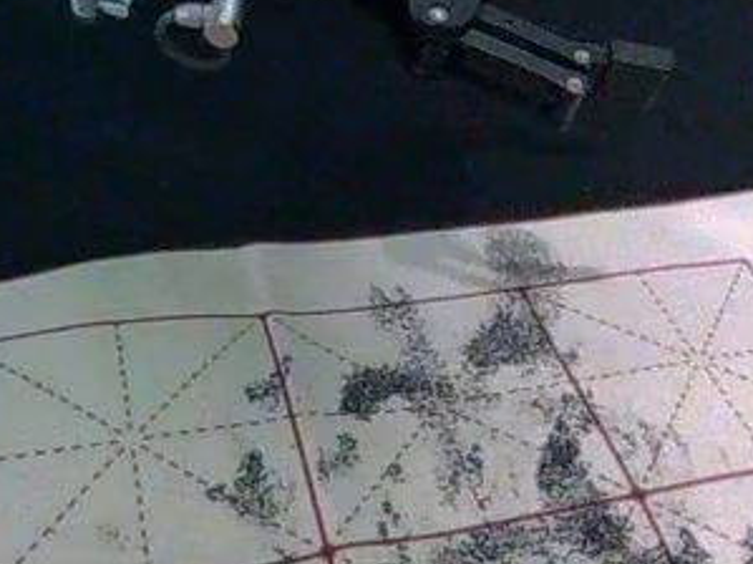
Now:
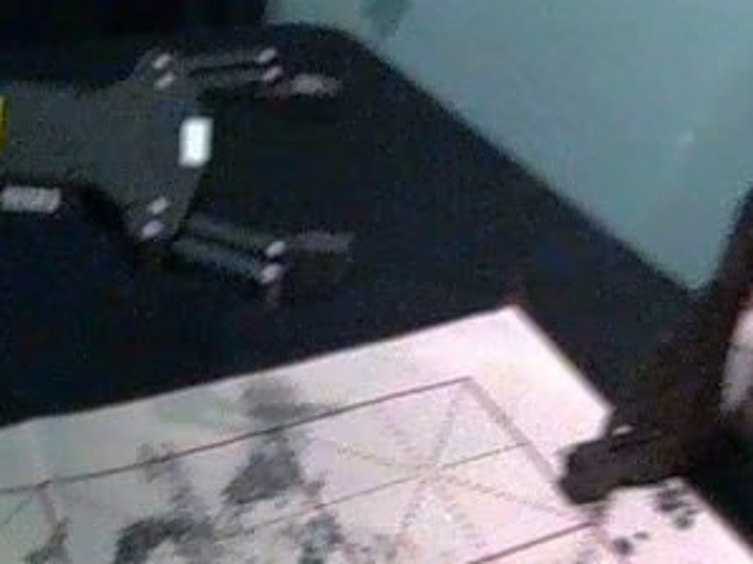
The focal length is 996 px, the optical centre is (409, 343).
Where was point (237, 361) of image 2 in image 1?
[483, 209]
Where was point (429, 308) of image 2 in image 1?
[702, 176]
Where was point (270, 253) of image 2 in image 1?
[577, 60]
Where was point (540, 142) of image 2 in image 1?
out of view
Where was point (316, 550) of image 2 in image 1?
[568, 429]
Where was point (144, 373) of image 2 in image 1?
[379, 210]
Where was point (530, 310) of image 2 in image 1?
out of view
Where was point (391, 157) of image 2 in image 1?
[658, 8]
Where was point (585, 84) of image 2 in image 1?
out of view
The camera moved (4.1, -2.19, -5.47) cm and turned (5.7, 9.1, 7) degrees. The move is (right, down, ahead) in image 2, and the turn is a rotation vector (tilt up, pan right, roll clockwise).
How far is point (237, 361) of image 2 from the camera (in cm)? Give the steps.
In image 1: (483, 209)
Lens distortion: small
With the camera's turn undone = (483, 209) rotated by (-5.7, -9.1, -7) degrees = (314, 310)
Disparity in x = 314 - 237 = 77 px
Pixels from centre = 314 - 409 = -95 px
Depth = (focal length × move right - pixels from centre × move ahead) / disparity = (996 × 4.1 - (-95) × (-5.47)) / 77 = (4083.6 - 519.65) / 77 = 3563.95 / 77 = 46.3 cm
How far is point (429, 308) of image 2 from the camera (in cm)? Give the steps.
In image 1: (702, 176)
Lens distortion: small
With the camera's turn undone = (702, 176) rotated by (-5.7, -9.1, -7) degrees = (519, 257)
Disparity in x = 519 - 429 = 90 px
Pixels from centre = 519 - 409 = 110 px
Depth = (focal length × move right - pixels from centre × move ahead) / disparity = (996 × 4.1 - 110 × (-5.47)) / 90 = (4083.6 - (-601.7)) / 90 = 4685.3 / 90 = 52.1 cm
